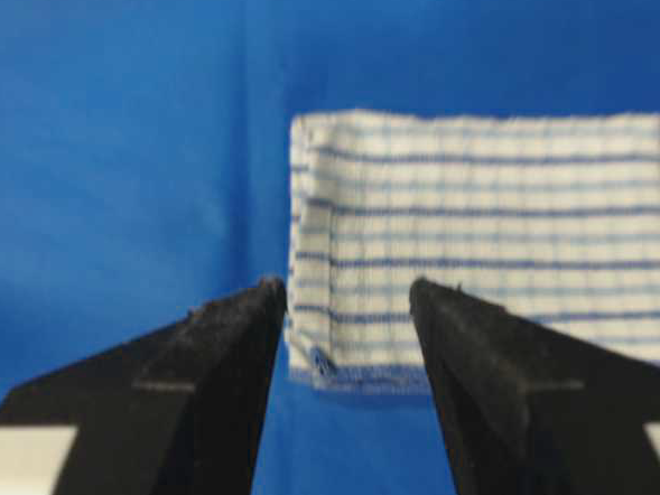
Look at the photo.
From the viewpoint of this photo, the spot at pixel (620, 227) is 14 inches away.
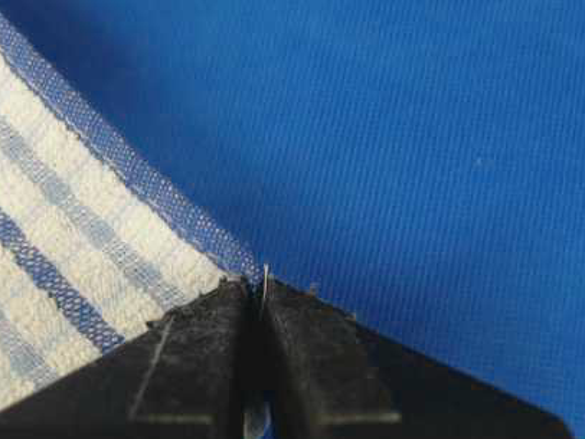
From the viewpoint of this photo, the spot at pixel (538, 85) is 8 inches away.
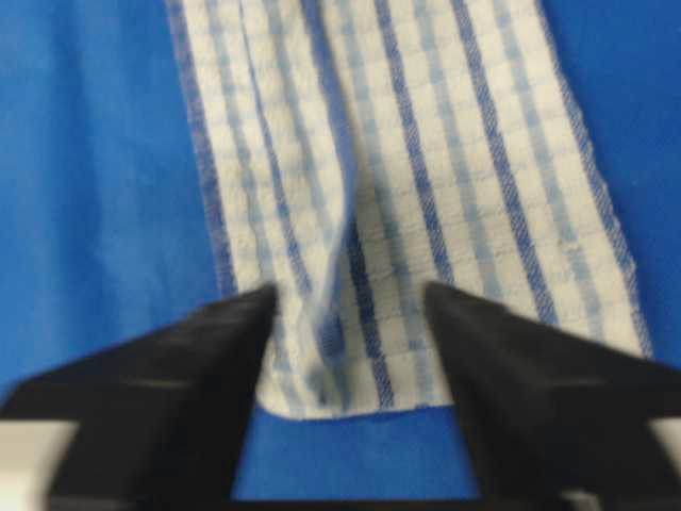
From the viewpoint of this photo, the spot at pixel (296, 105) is 9 inches away.
